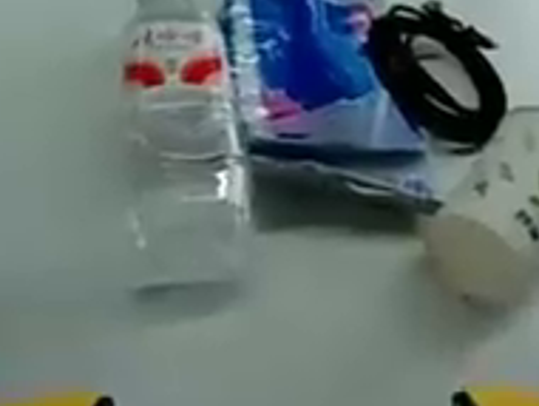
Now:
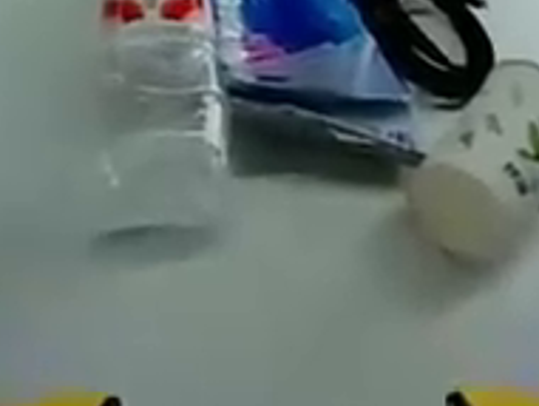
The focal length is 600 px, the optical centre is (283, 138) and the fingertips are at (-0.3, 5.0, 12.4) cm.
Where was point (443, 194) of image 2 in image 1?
[460, 242]
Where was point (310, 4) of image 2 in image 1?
[325, 58]
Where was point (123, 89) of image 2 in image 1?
[145, 151]
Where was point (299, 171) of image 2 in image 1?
[320, 224]
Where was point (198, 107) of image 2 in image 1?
[220, 168]
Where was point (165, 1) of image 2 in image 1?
[185, 64]
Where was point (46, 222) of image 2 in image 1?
[71, 280]
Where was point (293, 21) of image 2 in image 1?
[309, 76]
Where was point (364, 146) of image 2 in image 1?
[382, 197]
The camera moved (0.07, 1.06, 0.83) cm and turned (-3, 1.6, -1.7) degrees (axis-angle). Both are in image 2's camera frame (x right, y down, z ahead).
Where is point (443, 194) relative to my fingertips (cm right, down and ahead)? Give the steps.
In image 1: (460, 242)
Lens distortion: too large to triangulate
Depth ≈ 24.9 cm
Right of the camera ≈ 6.9 cm
Down from the camera ≈ 2.4 cm
From the fingertips = (right, down, depth) − fingertips = (6.9, 2.4, 24.9) − (-0.3, 5.0, 12.4) = (7.2, -2.6, 12.5) cm
Between the fingers? no
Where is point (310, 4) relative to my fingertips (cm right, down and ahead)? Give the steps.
In image 1: (325, 58)
Lens distortion: too large to triangulate
Depth ≈ 29.7 cm
Right of the camera = (x − centre x) × depth ÷ focal length = (310 − 283) × 29.7 ÷ 600 = 1.3 cm
Down from the camera = (y − centre y) × depth ÷ focal length = (4 − 138) × 29.7 ÷ 600 = -6.6 cm
From the fingertips = (right, down, depth) − fingertips = (1.3, -6.6, 29.7) − (-0.3, 5.0, 12.4) = (1.6, -11.6, 17.3) cm
Between the fingers? no
